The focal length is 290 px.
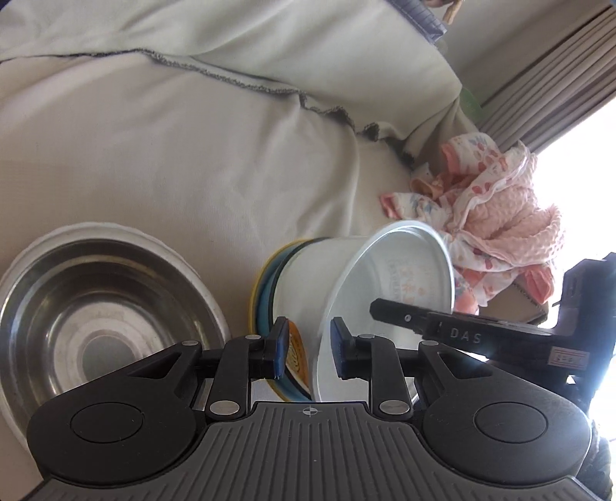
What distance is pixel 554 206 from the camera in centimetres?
51.4

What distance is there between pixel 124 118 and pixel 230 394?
0.321m

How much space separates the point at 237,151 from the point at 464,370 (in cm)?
33.6

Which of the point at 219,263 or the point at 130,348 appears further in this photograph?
the point at 219,263

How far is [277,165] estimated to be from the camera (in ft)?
1.199

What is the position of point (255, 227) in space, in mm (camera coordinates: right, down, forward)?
(-57, -28, 304)

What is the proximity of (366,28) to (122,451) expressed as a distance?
61.0 cm

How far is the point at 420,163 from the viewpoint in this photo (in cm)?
68.9

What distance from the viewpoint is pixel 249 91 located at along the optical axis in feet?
1.351

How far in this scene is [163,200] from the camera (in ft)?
0.813

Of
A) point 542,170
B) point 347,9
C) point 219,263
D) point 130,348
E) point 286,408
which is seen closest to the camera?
point 286,408

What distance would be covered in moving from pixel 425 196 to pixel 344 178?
26.8 centimetres

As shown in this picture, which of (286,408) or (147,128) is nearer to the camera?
(286,408)

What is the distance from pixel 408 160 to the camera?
69.4cm

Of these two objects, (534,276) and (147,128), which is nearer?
(147,128)

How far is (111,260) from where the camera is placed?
0.160 meters

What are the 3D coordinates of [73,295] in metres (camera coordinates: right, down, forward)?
(-0.169, 0.030, 0.155)

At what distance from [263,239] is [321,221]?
0.093 meters

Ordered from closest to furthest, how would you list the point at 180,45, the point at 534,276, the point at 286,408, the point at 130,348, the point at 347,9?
the point at 286,408, the point at 130,348, the point at 180,45, the point at 347,9, the point at 534,276

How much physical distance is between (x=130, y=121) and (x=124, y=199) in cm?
10.6

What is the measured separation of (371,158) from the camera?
1.861 ft

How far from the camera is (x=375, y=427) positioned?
0.177ft

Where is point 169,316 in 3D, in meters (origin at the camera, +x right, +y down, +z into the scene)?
(-0.103, 0.046, 0.192)
